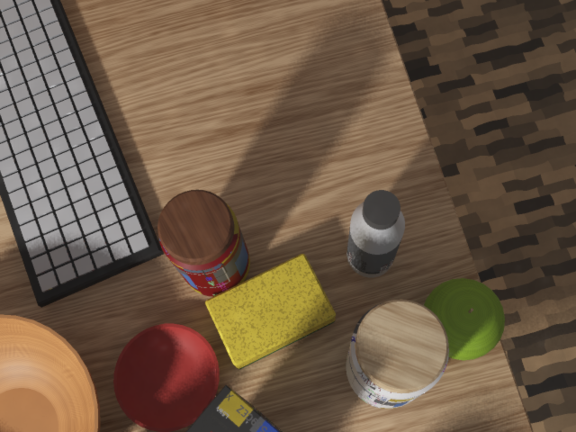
Checking: how far is the bottle seen at (375, 234) from my camera right now? Tell me briefly.
24.3 inches from the camera.
Checking: how far is the sponge seen at (270, 310) from my camera right now? Tell me briefly.
27.2 inches from the camera.
Checking: how far is the point at (244, 169) from my camera right now? Tell me briefly.
30.4 inches from the camera.
Checking: how far is the point at (153, 345) from my camera right now? Tell me briefly.
28.0 inches from the camera.
Checking: how far is the bowl seen at (166, 377) from my camera right now? Tell me briefly.
27.8 inches from the camera.
Checking: how far is the point at (220, 20) from my camera right now? Tell me briefly.
32.6 inches from the camera.
